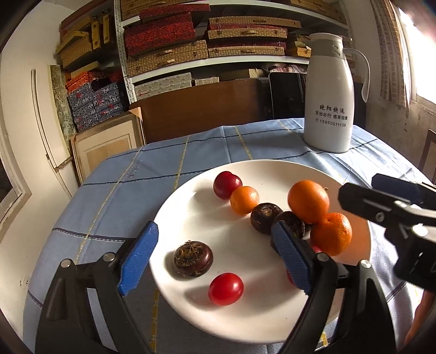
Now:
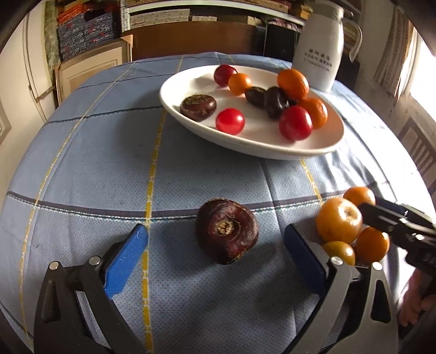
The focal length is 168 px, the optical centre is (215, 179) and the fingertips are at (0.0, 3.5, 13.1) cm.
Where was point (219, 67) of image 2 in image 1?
[219, 173]
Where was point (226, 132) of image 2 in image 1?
[220, 307]
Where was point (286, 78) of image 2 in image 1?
[298, 198]
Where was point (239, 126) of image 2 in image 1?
[237, 296]
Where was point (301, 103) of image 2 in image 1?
[319, 229]
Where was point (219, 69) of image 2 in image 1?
[219, 178]
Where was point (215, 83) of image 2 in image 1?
[216, 197]
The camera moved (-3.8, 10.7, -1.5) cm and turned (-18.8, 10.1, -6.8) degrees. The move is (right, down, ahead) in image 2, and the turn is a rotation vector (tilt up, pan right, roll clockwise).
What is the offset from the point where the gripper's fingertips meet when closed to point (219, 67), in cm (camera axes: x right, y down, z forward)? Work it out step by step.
Match in image 1: (219, 173)
Lens distortion: too large to triangulate
Depth ≈ 23.5 cm
Right of the camera ≈ 0.6 cm
Down from the camera ≈ -18.7 cm
Offset = (right, down, depth) - fingertips = (0.6, -18.7, 23.5) - (0.0, 3.5, 13.1) = (0.6, -22.2, 10.4) cm
Would closing now pinch that exact spot? no
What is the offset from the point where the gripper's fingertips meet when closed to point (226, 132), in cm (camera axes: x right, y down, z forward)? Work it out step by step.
Match in image 1: (220, 307)
Lens distortion: too large to triangulate
Depth ≈ 15.4 cm
Right of the camera = (x - centre x) * depth / focal length = (226 - 215) * 15.4 / 168 = 1.0 cm
Down from the camera = (y - centre y) * depth / focal length = (132 - 179) * 15.4 / 168 = -4.3 cm
Offset = (right, down, depth) - fingertips = (1.0, -4.3, 15.4) - (0.0, 3.5, 13.1) = (1.0, -7.8, 2.3) cm
Would closing now pinch that exact spot? no
